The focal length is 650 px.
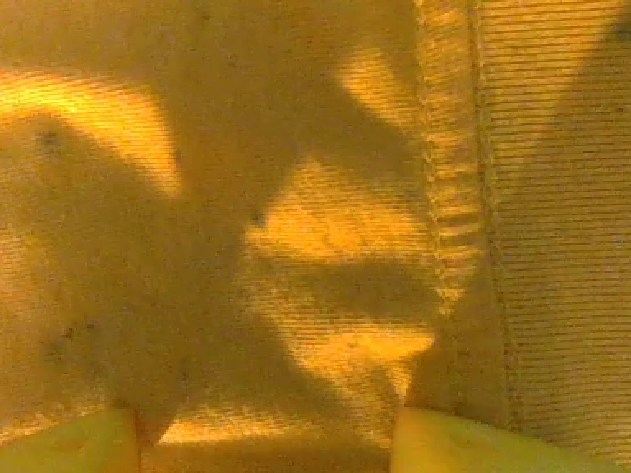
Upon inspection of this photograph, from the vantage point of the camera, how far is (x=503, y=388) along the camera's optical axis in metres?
0.088

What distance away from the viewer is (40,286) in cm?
9.1

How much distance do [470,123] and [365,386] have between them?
38mm

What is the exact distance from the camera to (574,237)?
84 mm

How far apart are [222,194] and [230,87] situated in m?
0.014

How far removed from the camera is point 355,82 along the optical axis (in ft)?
0.273

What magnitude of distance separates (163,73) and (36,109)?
0.019m

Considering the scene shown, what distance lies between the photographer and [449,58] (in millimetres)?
81

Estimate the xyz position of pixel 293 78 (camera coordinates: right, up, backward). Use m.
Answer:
(-0.003, 0.021, -0.084)

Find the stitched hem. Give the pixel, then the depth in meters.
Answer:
[470,132], 0.083 meters

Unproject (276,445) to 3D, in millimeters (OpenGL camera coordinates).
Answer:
(-6, -30, -92)

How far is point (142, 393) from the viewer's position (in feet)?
0.302

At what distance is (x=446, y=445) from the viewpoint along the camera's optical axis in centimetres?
8.0

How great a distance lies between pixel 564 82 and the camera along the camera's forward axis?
8.2 cm

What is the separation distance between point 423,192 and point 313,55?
0.075ft
